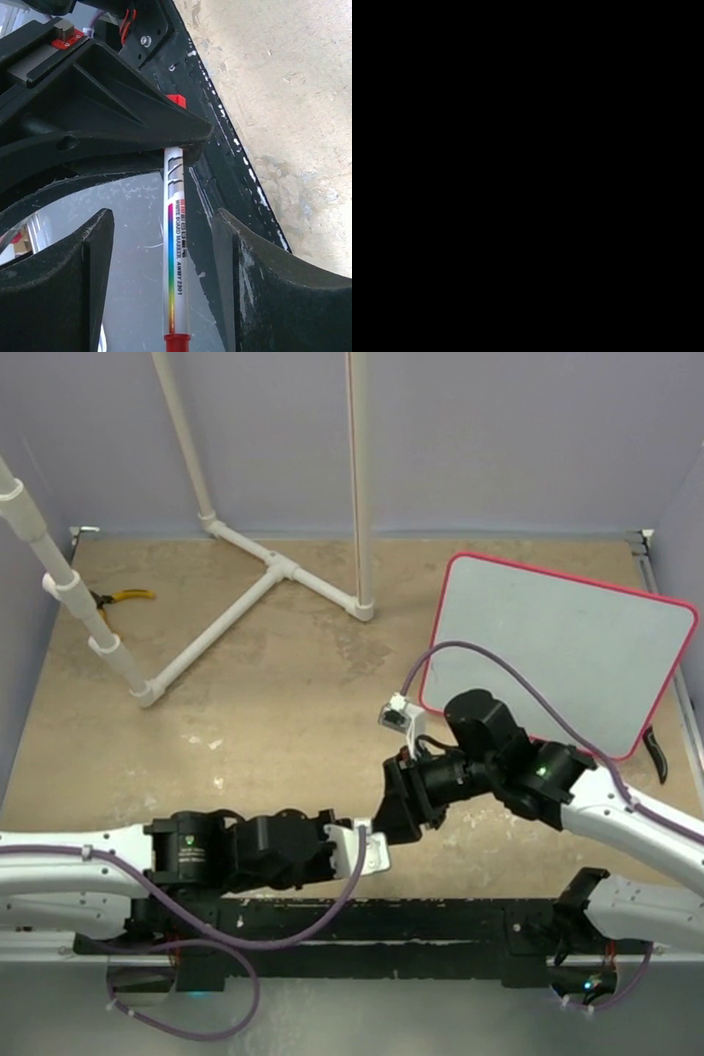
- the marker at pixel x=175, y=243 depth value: 0.135 m
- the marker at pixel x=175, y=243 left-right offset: 0.005 m to the right
